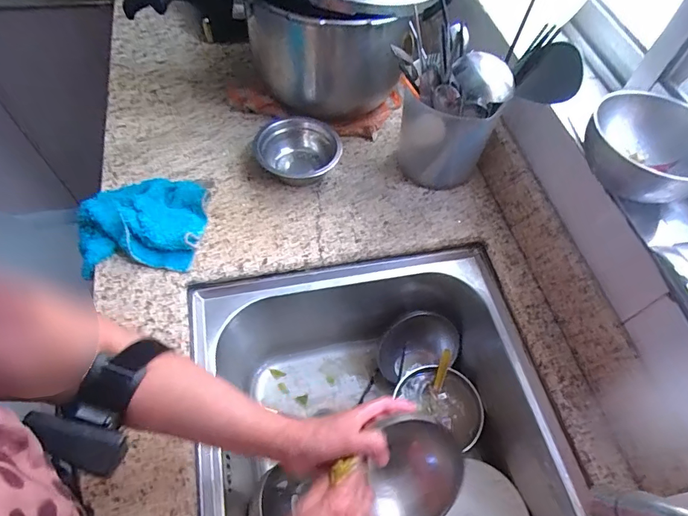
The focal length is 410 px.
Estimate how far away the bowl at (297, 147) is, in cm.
63.8
